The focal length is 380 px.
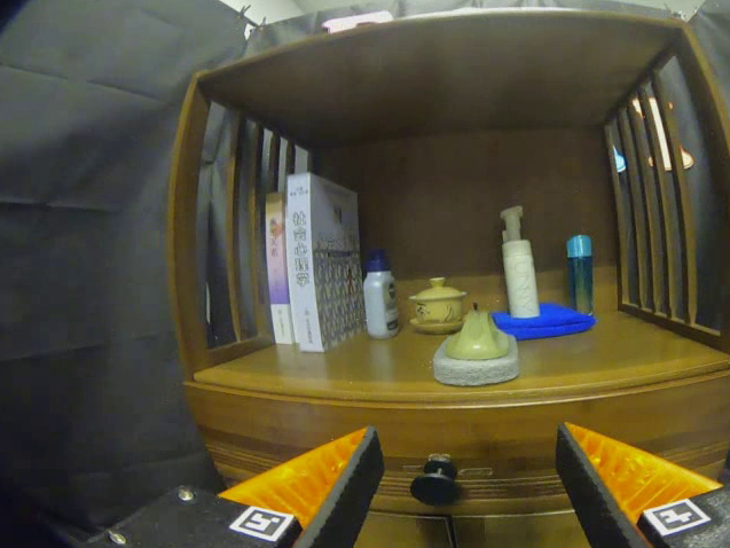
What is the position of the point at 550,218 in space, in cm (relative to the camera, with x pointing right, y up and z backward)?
(29.8, 10.7, -55.3)

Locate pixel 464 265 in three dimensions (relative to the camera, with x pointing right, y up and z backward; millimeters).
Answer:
(162, 16, -601)

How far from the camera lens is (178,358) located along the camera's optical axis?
0.895 m

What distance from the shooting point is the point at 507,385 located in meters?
0.272

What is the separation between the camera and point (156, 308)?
87.9 centimetres

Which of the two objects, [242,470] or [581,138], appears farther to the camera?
[581,138]

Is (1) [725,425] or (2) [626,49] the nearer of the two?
(1) [725,425]

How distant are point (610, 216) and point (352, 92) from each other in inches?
18.20

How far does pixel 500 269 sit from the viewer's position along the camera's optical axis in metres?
0.581

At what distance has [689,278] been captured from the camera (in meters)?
0.277

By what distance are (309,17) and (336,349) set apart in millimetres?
1596

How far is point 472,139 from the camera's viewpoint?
592 millimetres

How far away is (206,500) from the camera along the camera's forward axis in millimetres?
79

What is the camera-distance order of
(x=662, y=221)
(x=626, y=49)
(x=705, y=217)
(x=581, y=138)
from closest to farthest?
(x=626, y=49), (x=662, y=221), (x=581, y=138), (x=705, y=217)

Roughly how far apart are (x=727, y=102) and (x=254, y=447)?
1.517 metres

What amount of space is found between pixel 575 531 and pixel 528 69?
1.885ft

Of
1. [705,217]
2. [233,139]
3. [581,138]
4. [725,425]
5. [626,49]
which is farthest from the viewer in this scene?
[705,217]

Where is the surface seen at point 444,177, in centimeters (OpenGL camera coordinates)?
(12.8, 19.0, -60.9)

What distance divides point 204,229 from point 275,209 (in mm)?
575

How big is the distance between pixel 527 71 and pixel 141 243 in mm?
960

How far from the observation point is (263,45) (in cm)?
124.3

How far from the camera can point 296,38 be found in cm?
124.0

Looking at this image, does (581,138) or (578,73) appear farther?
(581,138)
